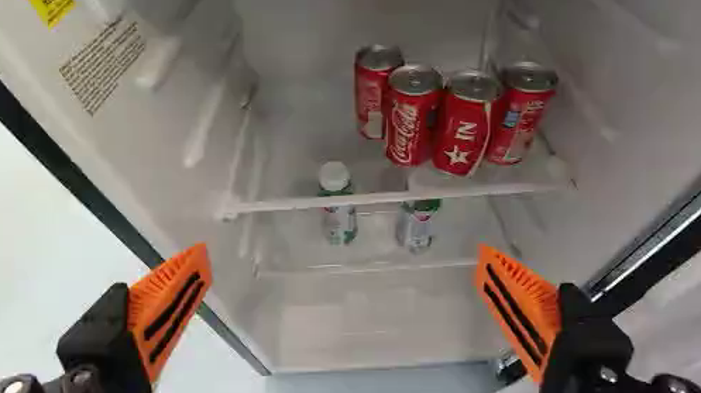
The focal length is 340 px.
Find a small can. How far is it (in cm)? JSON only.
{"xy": [416, 83], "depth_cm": 33.8}
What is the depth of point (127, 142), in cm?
22.9
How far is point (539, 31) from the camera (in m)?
0.41
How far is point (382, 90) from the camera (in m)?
0.38
